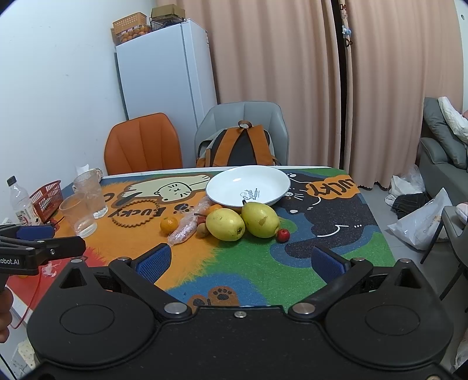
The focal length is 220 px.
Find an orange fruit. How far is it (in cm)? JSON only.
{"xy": [169, 224], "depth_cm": 43.8}
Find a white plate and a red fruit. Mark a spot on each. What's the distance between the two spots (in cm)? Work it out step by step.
White plate: at (260, 184), depth ≈ 58.3 cm
Red fruit: at (283, 235), depth ≈ 39.3 cm
Gap in the image plane ≈ 10.5 cm
Depth gap = 58.3 - 39.3 = 19.0 cm
Straight-line distance = √(gap in the image plane² + depth gap²) = √(10.5² + 19.0²) = 21.7 cm
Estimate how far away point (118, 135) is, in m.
1.148
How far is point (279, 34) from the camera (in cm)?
127.6
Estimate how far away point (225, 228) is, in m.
0.386
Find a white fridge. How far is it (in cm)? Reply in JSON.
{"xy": [164, 66], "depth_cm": 108.8}
